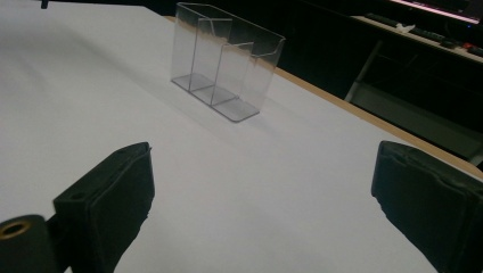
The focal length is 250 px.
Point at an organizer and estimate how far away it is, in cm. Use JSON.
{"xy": [227, 50], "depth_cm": 26.5}
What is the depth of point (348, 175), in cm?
27.7
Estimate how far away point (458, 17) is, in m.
1.206
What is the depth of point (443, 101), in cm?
142.9
